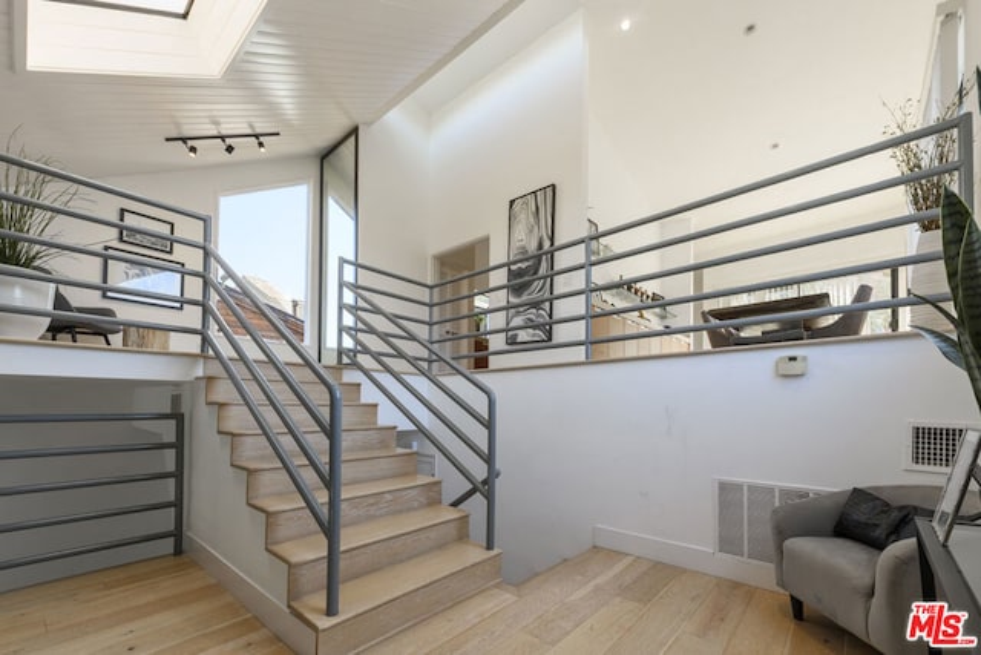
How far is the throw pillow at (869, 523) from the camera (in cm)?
174.5
